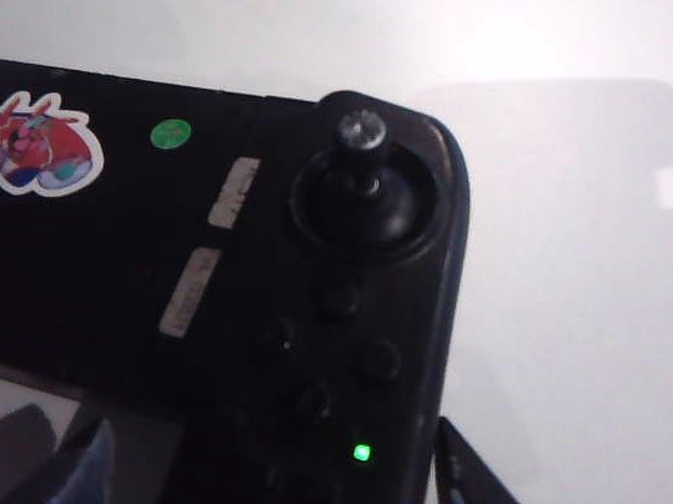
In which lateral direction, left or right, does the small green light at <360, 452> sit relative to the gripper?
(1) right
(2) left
(1) right
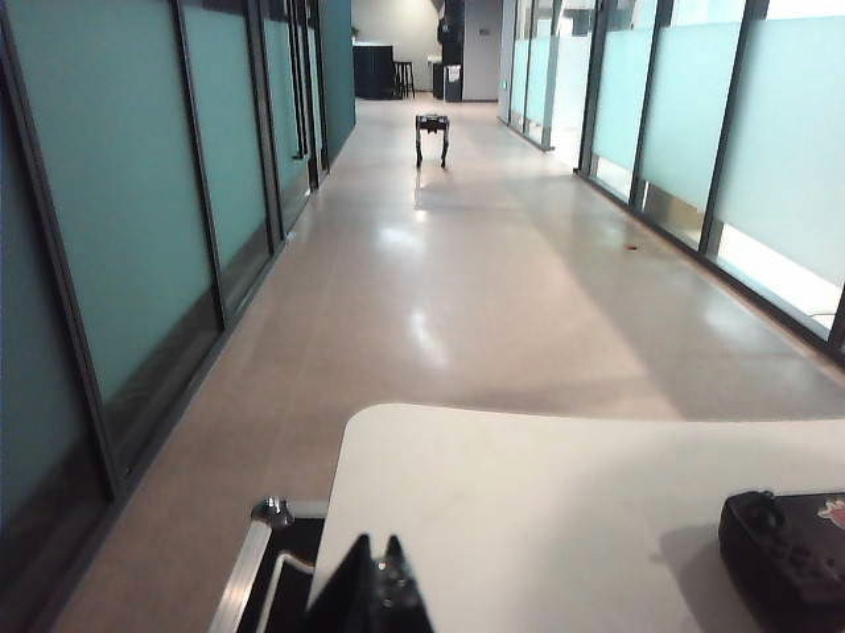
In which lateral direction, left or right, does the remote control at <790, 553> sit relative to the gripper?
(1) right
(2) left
(1) right
